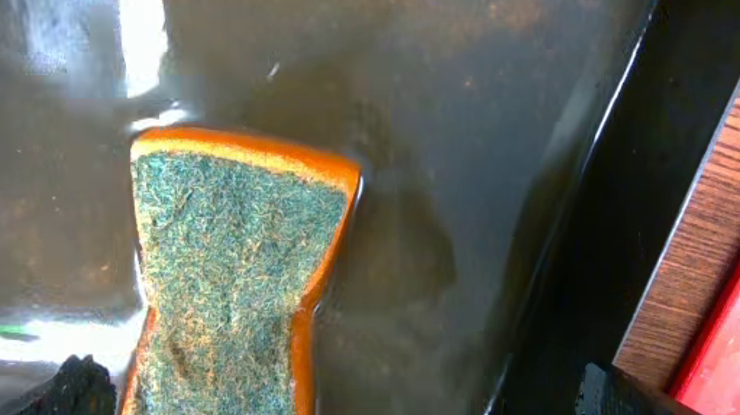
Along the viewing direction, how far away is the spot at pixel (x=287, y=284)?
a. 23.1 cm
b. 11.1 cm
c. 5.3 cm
b.
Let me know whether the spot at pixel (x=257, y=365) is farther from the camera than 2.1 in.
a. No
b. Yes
b.
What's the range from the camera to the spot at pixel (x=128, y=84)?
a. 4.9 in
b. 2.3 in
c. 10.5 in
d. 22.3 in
a.
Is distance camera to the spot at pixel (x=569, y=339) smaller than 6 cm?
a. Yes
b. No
b.
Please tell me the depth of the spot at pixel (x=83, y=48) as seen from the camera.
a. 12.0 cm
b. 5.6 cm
a.
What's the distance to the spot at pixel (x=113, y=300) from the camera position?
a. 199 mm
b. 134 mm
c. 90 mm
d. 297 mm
b.
